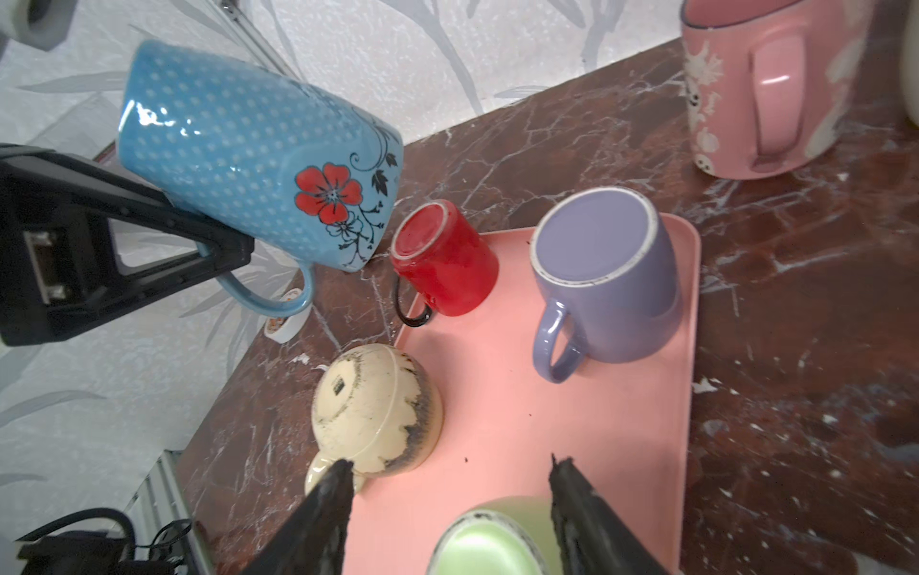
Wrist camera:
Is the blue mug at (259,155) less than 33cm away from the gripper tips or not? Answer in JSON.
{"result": true}
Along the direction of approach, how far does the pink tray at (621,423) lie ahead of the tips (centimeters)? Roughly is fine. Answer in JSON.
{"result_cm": 9}
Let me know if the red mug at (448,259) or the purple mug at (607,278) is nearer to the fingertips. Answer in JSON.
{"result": "purple mug"}
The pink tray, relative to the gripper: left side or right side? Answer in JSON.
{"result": "right"}
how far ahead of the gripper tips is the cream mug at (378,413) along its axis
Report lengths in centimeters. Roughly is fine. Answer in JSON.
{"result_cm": 11}
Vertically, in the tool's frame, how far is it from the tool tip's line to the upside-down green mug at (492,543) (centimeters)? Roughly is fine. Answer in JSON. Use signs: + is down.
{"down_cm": 5}
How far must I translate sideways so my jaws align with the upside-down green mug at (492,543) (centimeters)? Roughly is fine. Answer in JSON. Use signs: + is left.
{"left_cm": -2}
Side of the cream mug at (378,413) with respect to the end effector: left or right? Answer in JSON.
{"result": "left"}
